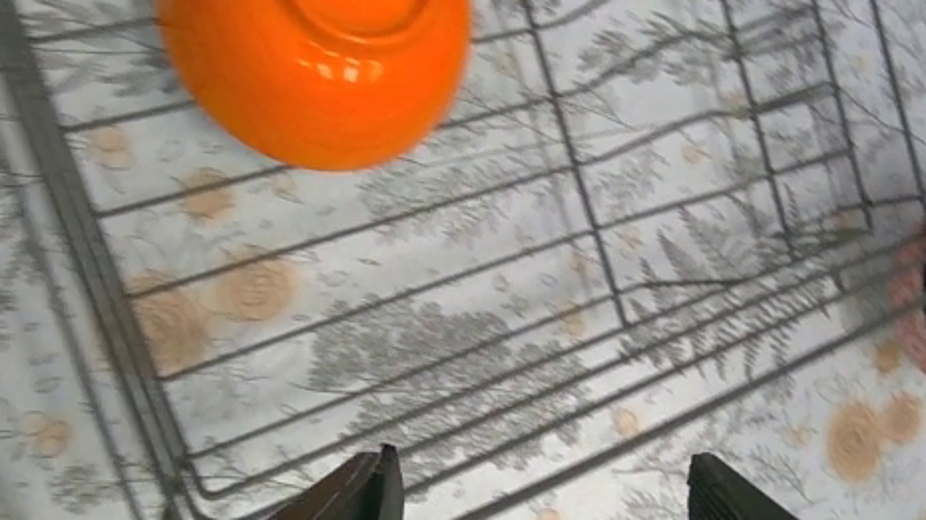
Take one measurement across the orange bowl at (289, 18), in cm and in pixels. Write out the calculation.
Real size ≈ 10.7 cm
Opposite edges: (158, 18), (468, 18)
Size in the image = 468 − 158 = 310 px
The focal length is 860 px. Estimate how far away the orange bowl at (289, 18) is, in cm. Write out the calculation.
Distance = focal length × real size / size in the image = 860 × 10.7 / 310 = 29.7 cm
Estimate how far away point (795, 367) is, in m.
0.466
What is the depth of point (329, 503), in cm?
11.5
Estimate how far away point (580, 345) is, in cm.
40.5
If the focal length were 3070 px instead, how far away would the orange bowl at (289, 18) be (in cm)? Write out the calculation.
Distance = focal length × real size / size in the image = 3070 × 10.7 / 310 = 106.0 cm
